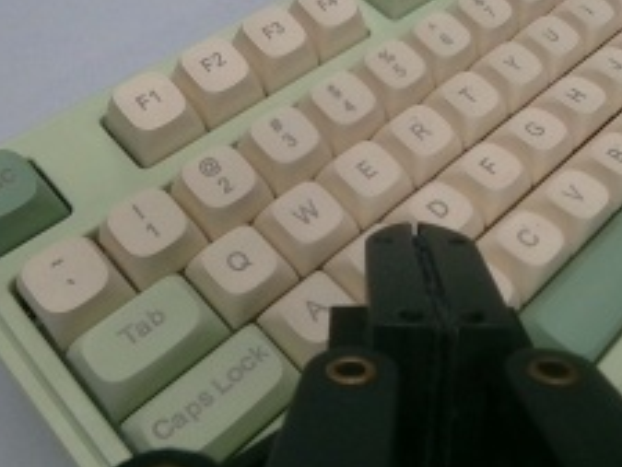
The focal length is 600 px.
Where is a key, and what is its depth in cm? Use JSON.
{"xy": [73, 288], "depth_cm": 11.8}
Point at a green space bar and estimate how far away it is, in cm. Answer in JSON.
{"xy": [581, 310], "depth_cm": 12.9}
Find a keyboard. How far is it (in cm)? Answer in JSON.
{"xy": [573, 84], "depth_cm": 16.5}
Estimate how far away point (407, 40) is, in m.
0.167
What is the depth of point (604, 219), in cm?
14.5
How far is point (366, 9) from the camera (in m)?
0.179
